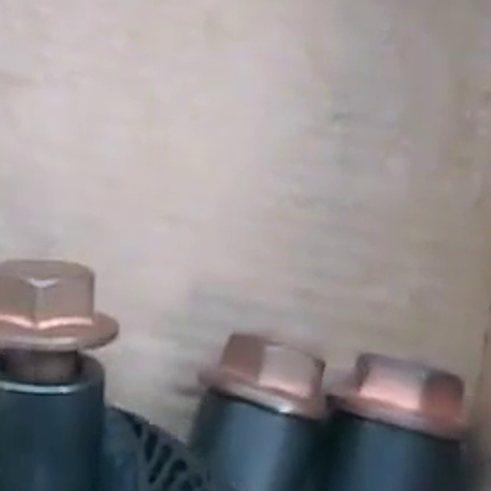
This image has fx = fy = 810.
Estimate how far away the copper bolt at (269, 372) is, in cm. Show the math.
Physical size ≈ 1.7 cm
Edge pixels: (221, 356), (323, 391)
Apparent size = √((323 - 221)² + (391 - 356)²) = 108 px
Depth = focal length · physical size / apparent size = 810 · 1.7 / 108 = 12.8 cm
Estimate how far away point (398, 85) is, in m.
0.145
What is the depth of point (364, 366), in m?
0.131
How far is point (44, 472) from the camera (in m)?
0.112
